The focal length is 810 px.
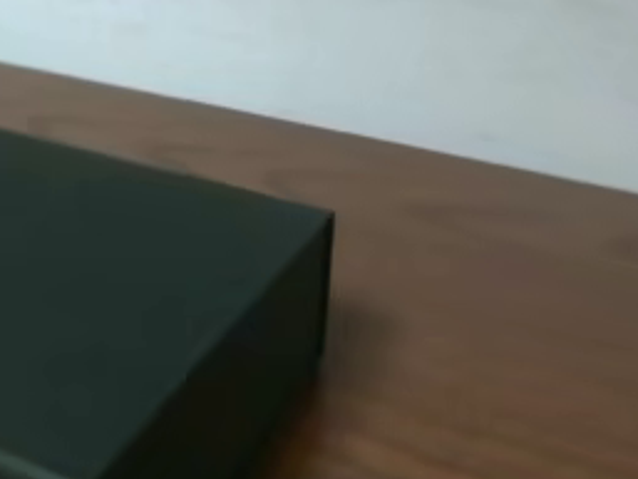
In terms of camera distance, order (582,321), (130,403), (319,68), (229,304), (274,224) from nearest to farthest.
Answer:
1. (130,403)
2. (229,304)
3. (274,224)
4. (582,321)
5. (319,68)

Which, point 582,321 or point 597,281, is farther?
point 597,281

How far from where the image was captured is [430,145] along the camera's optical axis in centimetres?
65.9

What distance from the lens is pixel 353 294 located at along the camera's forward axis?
1.500 ft

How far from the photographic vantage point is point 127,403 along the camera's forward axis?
0.249 meters

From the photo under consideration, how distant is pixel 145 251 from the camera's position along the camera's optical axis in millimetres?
323

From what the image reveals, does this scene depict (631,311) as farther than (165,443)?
Yes

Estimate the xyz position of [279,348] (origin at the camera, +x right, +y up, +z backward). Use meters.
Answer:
(-0.016, -0.045, -0.334)

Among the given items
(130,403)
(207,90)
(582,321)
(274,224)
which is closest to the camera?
(130,403)

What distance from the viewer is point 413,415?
0.372 m

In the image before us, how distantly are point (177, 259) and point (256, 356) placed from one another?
50 mm

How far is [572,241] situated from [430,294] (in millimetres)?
125

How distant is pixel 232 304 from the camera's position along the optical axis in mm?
297

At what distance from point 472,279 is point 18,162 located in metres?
0.259

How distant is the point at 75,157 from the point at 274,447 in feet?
0.553

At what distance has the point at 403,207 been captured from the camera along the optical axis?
1.814 ft

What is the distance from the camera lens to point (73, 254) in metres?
0.318

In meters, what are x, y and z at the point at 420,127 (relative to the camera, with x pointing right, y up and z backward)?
(0.083, 0.091, -0.656)

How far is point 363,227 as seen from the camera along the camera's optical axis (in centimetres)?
52.4

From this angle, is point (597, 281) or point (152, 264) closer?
point (152, 264)

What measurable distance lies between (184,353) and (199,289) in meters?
0.038

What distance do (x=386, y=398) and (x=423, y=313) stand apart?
0.076 meters

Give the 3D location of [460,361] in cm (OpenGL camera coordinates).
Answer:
(7.2, -6.2, -40.9)
